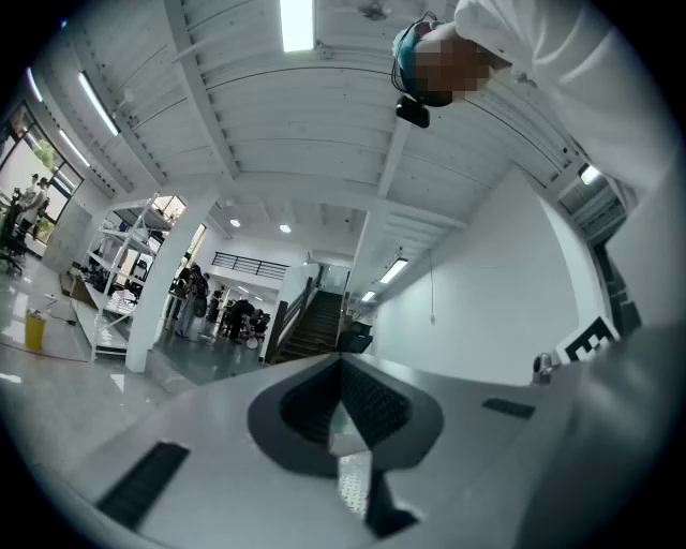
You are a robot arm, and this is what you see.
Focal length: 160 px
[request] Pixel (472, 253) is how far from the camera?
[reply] 167.7 centimetres
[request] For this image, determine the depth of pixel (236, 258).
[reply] 639.9 centimetres
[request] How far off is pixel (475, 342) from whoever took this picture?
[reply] 138.0 centimetres
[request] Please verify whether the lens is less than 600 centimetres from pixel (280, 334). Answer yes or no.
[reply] yes
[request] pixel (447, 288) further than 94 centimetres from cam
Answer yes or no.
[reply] yes
